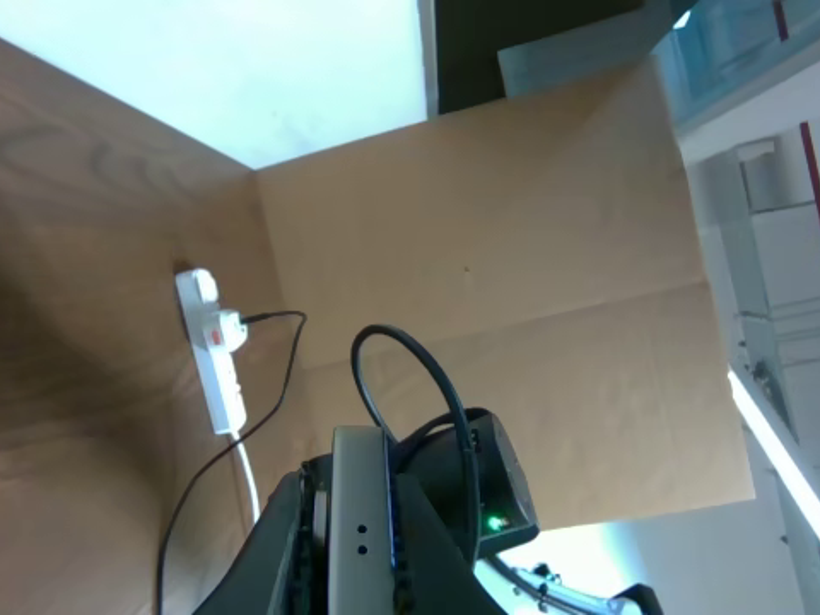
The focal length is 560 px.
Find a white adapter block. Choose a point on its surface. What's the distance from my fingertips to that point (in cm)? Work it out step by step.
Where the fingertips would meet: at (362, 504), depth: about 9.5 cm
White adapter block: at (214, 325), depth: about 68.1 cm
Ahead = object depth - fingertip depth = 68.1 - 9.5 = 58.6 cm
Right of the fingertips: about -18.8 cm
Down from the fingertips: about -1.3 cm
Distance = sqrt(ahead^2 + right^2 + down^2) = sqrt(58.6^2 + (-18.8)^2 + (-1.3)^2) = 61.6 cm
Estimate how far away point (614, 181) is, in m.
1.014
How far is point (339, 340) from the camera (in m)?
1.114
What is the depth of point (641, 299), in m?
1.016
